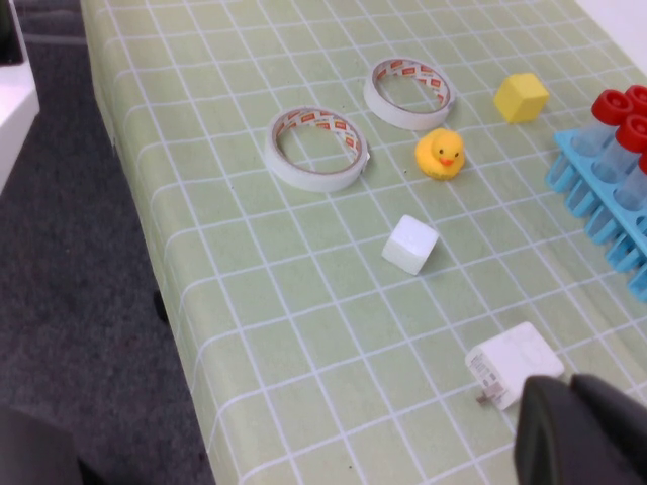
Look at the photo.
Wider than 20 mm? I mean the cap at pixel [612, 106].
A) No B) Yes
B)

